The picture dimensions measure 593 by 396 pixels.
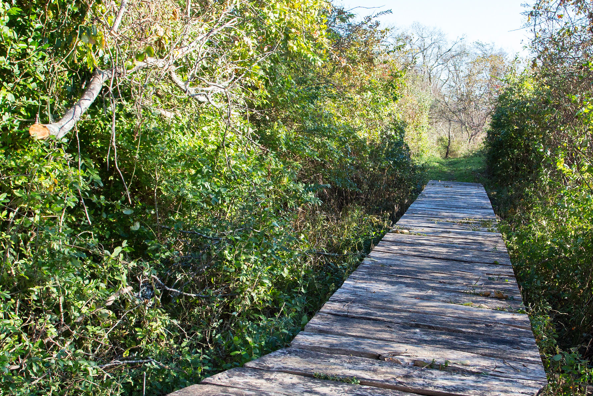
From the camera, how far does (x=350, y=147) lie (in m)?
10.2

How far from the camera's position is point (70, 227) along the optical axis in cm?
423

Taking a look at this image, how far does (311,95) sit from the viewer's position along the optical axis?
29.1 feet

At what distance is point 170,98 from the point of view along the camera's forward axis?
212 inches

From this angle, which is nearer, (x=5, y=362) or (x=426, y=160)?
(x=5, y=362)

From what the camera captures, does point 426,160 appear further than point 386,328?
Yes

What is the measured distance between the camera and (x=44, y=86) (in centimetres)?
413

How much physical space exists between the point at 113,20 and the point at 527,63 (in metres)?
11.9

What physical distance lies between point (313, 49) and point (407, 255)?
3.93m

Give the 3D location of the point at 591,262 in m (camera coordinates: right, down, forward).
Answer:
(2.54, 0.55, 4.51)

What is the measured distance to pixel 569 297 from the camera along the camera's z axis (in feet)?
14.9

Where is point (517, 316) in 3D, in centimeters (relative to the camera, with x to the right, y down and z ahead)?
(162, 87, 386)

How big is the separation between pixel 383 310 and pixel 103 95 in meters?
2.80

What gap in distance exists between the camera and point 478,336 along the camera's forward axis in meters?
3.53

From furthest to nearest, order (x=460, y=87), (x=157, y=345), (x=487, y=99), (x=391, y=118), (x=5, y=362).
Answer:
(x=460, y=87), (x=487, y=99), (x=391, y=118), (x=157, y=345), (x=5, y=362)

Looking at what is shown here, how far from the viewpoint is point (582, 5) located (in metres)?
5.56

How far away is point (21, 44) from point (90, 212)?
1359 mm

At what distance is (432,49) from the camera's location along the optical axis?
35.2 metres

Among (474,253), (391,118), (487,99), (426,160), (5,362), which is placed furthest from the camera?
(487,99)

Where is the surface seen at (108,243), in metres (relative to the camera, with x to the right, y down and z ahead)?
(-1.45, 0.37, 4.54)

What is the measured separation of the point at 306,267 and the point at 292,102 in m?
4.06

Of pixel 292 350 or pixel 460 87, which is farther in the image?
pixel 460 87

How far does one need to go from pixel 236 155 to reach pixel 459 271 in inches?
97.0
